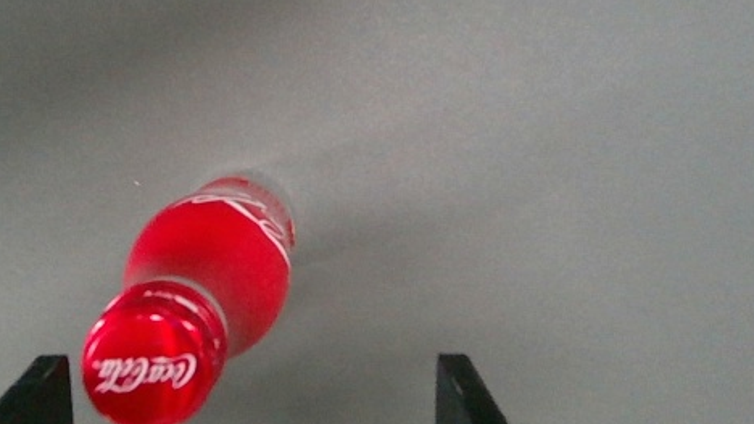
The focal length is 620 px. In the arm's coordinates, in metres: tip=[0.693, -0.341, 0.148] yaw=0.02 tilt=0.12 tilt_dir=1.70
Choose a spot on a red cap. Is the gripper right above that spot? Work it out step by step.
Red cap: pixel (149, 368)
Going straight down, the gripper lands at: (252, 345)
Offset right in the image ≈ -0.016 m
Offset up in the image ≈ 0.011 m (measured in the arm's xy plane; from this camera angle, the point appears below the landing spot)
Image right, in the arm's axes = (cos(yaw), sin(yaw)) = (cos(0.02), sin(0.02)) = (1.000, 0.020)
Image up, in the arm's axes = (-sin(yaw), cos(yaw)) = (-0.020, 1.000)
Move = offset right × image right + offset up × image up = -0.016 × (1.000, 0.020) + 0.011 × (-0.020, 1.000) = (-0.016, 0.011) m
Target = tip + move = (0.693, -0.341) + (-0.016, 0.011) = (0.677, -0.330) m
Distance to move = √((-0.016)² + 0.011²) = 0.019 m
Lined up (within 0.02 m)? 0.019 < 0.02, so yes
